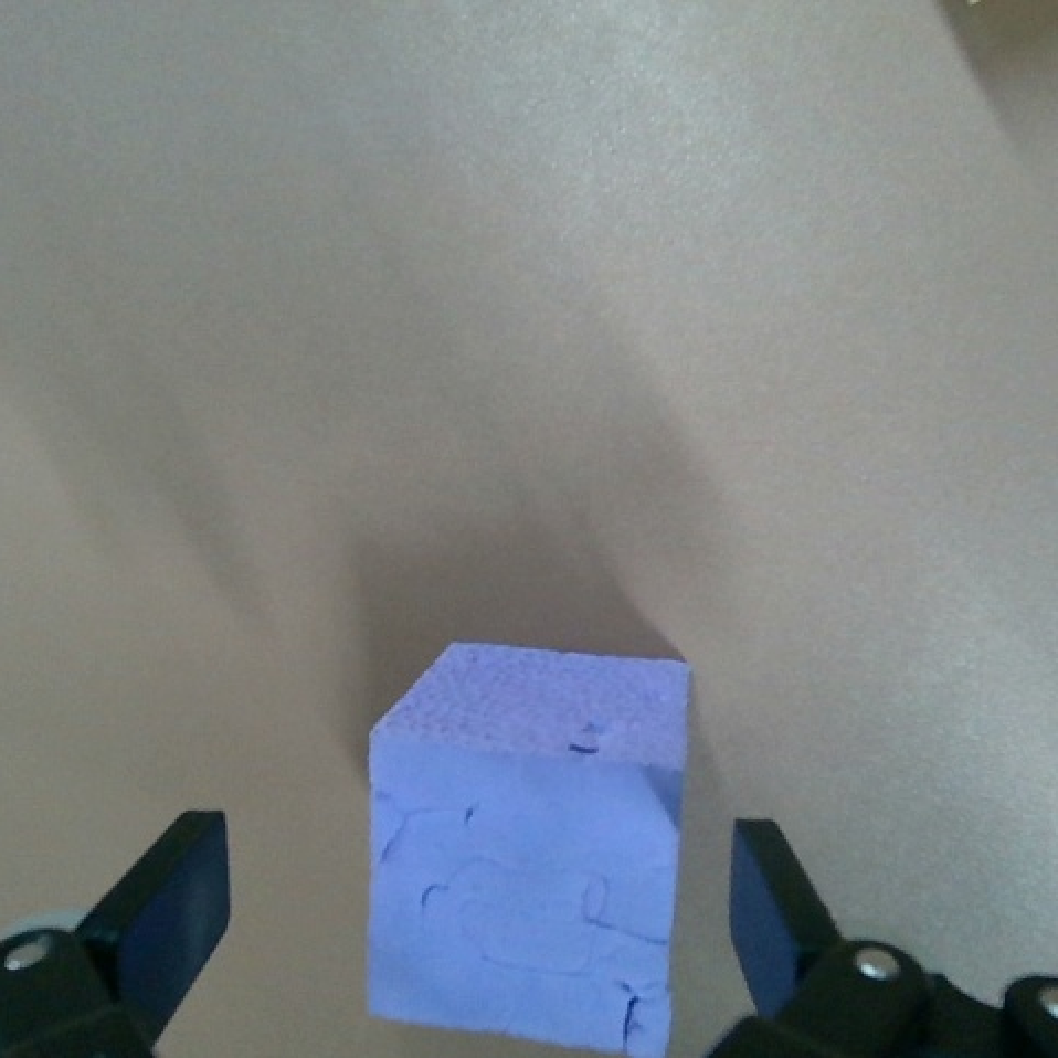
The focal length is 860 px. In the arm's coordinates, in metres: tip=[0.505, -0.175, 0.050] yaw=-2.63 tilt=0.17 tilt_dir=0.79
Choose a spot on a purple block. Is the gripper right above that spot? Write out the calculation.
Purple block: pixel (529, 860)
Spot straight below the gripper: (481, 863)
Offset right in the picture ≈ 0.010 m
Offset up in the picture ≈ 0.003 m
Picture right, in the arm's axes = (cos(yaw), sin(yaw)) = (cos(-2.63), sin(-2.63)) = (-0.872, -0.490)
Picture up, in the arm's axes = (-sin(yaw), cos(yaw)) = (0.490, -0.872)
Move = offset right × picture right + offset up × picture up = 0.010 × (-0.872, -0.490) + 0.003 × (0.490, -0.872) = (-0.007, -0.008) m
Target = tip + move = (0.505, -0.175) + (-0.007, -0.008) = (0.498, -0.183) m
Length of the move = √((-0.007)² + (-0.008)²) = 0.011 m
Lined up (within 0.02 m)? 0.011 < 0.02, so yes
